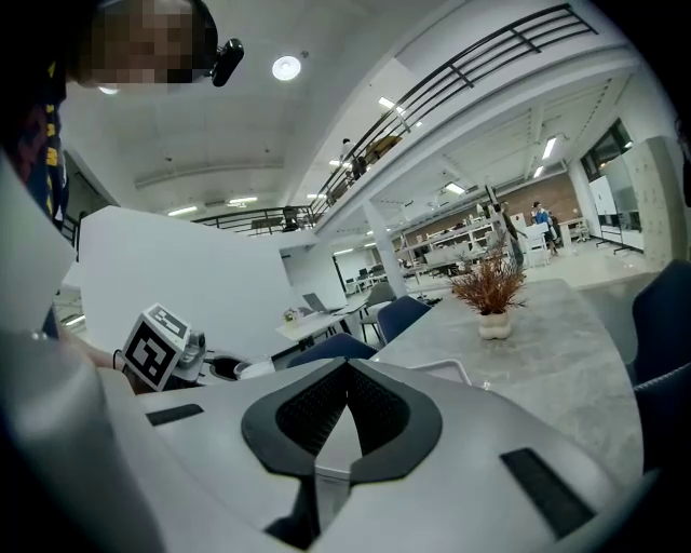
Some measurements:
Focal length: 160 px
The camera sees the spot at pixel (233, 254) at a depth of 8 ft.
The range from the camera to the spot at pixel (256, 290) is 9 ft.
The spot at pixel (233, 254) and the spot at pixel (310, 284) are 10 ft apart.
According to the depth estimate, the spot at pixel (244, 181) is 17 ft from the camera.
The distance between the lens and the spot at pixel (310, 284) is 18 ft.
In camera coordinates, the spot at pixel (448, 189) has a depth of 11 ft.
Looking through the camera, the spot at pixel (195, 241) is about 7 ft away.
